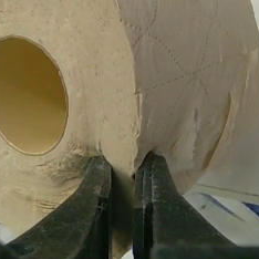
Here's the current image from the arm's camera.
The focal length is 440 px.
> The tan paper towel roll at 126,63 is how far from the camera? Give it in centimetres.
around 11.9cm
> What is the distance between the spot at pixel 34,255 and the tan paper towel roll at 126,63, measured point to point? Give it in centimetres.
around 6.3cm
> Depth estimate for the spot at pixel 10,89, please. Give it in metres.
around 0.156m
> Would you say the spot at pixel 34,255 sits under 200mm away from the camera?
yes
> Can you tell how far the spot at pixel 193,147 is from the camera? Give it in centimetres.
around 15.2cm
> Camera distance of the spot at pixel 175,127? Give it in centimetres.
around 14.0cm
